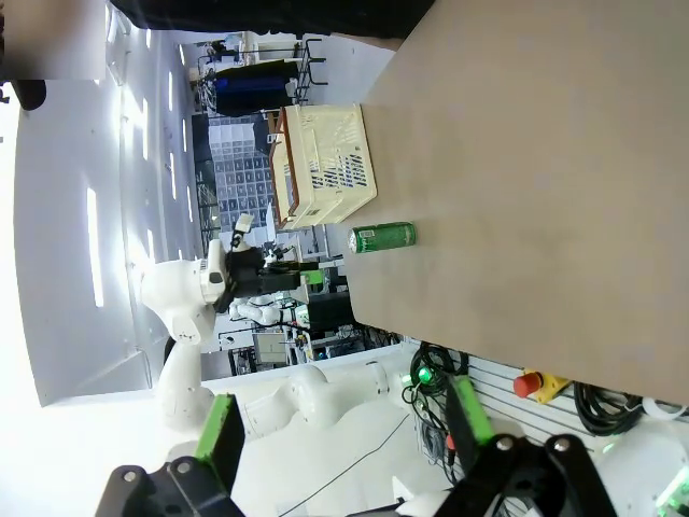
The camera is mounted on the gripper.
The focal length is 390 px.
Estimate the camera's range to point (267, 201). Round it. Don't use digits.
Nineteen feet.
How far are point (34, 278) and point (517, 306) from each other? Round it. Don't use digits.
Ten feet.
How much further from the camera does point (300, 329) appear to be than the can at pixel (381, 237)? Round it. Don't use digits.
Eight feet.
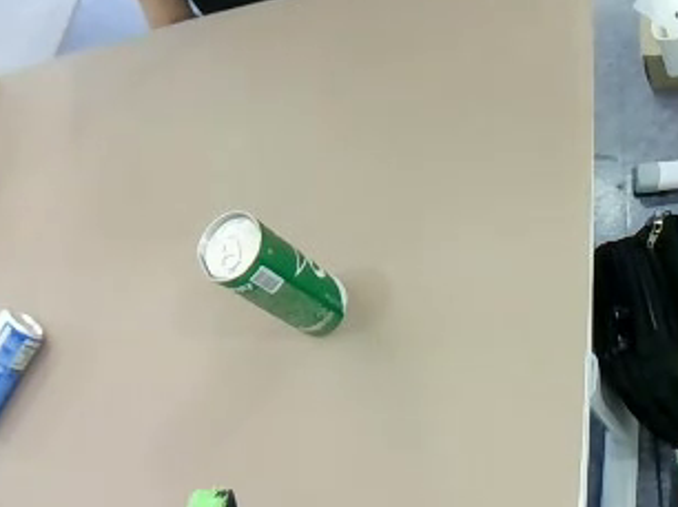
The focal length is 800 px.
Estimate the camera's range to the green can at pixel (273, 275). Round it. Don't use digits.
Two feet.
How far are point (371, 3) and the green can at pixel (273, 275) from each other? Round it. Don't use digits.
One foot.
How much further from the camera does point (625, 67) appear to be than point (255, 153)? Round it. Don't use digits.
Three feet.
